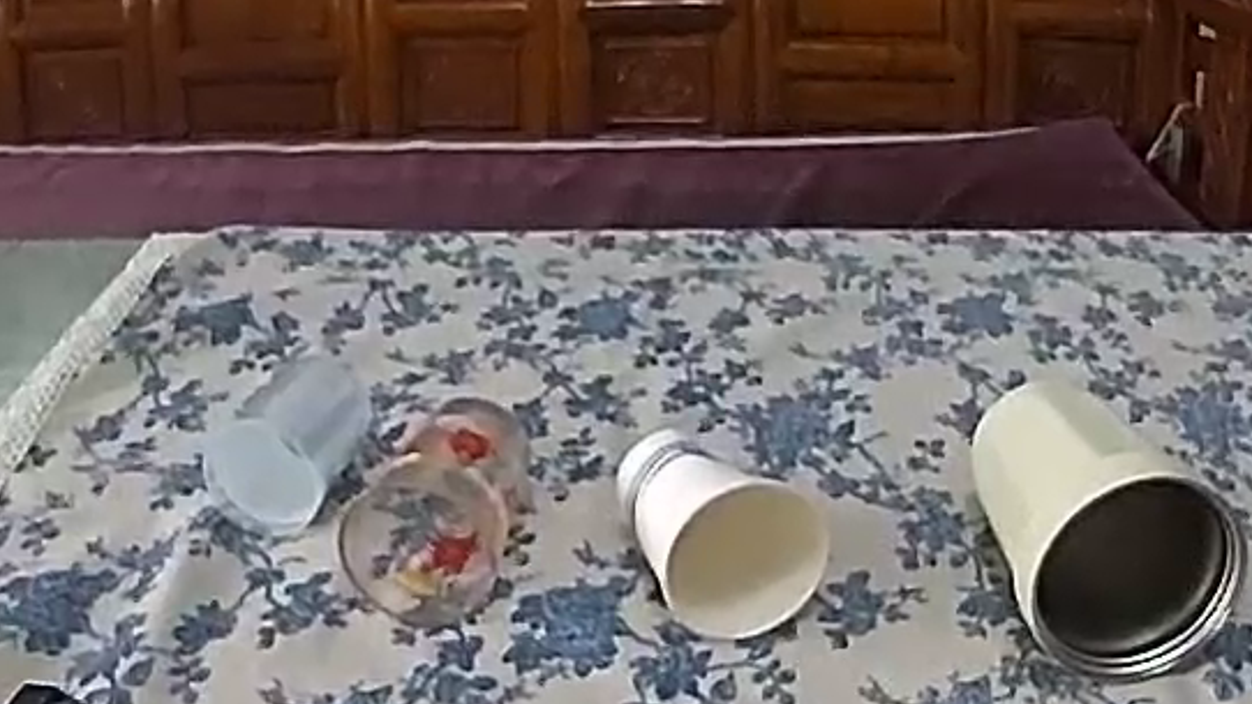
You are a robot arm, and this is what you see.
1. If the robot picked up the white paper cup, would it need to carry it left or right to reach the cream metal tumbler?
right
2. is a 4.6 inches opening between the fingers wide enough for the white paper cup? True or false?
true
